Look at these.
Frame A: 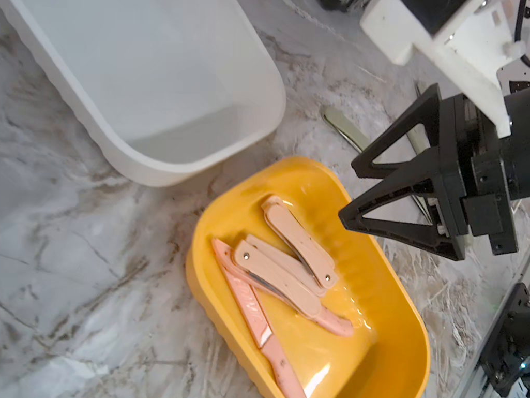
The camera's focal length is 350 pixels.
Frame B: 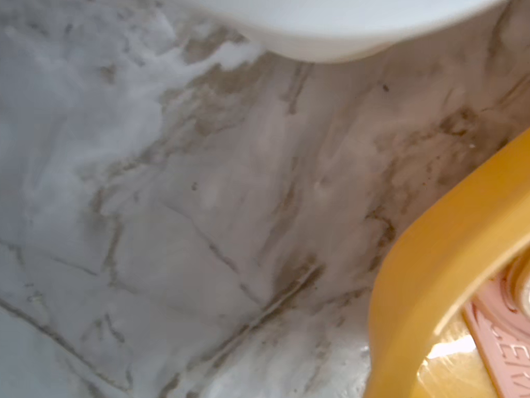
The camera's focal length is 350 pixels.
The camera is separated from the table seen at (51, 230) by 12 cm.
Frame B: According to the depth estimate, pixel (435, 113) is 10 cm from the camera.
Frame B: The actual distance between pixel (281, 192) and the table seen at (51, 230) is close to 7 cm.
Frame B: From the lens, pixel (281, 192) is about 11 cm away.
